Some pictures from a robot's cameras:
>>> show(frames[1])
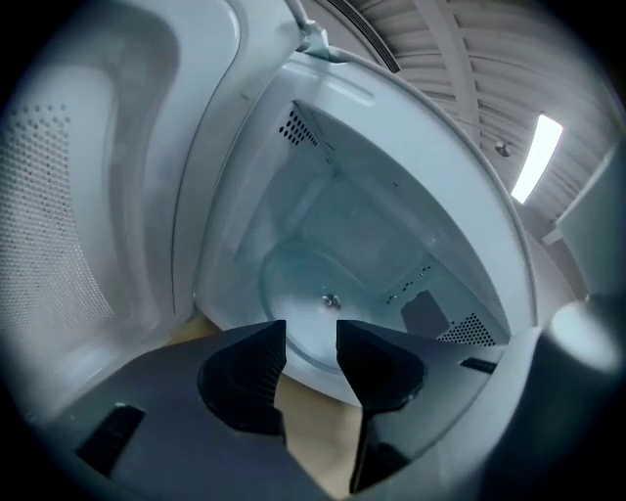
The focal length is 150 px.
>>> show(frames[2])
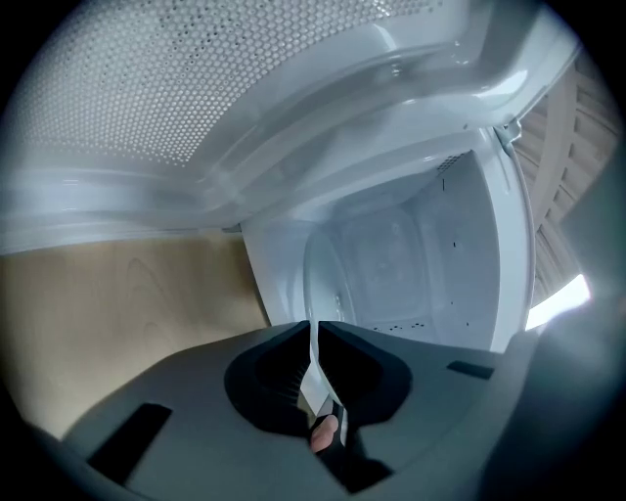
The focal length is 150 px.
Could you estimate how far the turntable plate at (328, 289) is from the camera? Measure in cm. 24.0 cm
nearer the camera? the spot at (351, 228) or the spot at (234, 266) the spot at (234, 266)
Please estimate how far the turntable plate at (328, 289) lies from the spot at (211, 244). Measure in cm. 18.0 cm
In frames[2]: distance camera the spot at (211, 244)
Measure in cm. 13.2 cm
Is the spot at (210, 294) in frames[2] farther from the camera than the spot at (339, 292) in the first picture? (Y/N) N
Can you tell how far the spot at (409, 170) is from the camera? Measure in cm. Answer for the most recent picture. 7.9 cm
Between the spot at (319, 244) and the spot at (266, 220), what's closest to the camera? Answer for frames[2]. the spot at (266, 220)
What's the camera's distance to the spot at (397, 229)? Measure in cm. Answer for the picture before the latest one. 29.6 cm
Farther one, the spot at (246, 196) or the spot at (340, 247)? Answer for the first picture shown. the spot at (340, 247)
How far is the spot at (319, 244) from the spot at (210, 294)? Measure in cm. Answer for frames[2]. 17.2 cm
